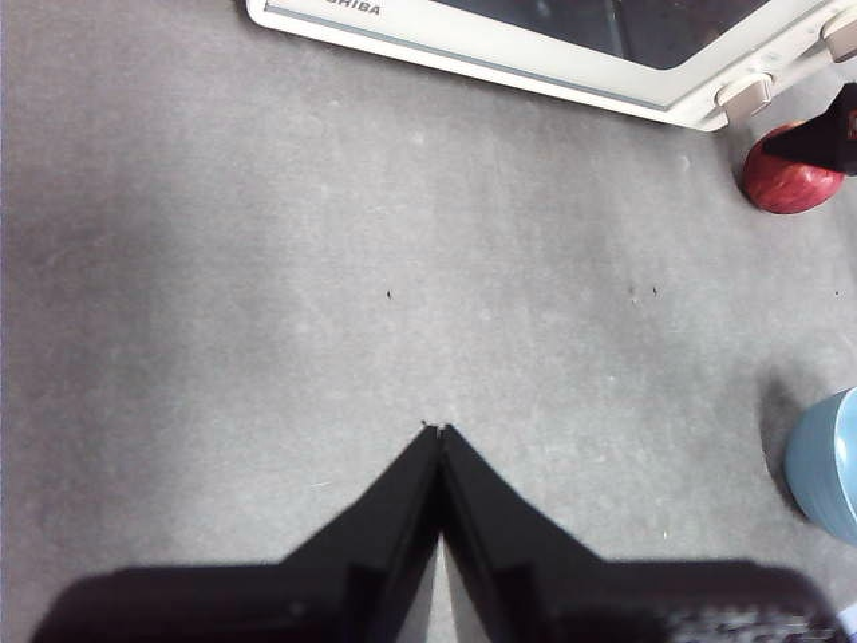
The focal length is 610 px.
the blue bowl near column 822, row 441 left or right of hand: right
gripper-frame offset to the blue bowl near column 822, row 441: right by 26.8 cm / down by 15.5 cm / forward by 25.6 cm
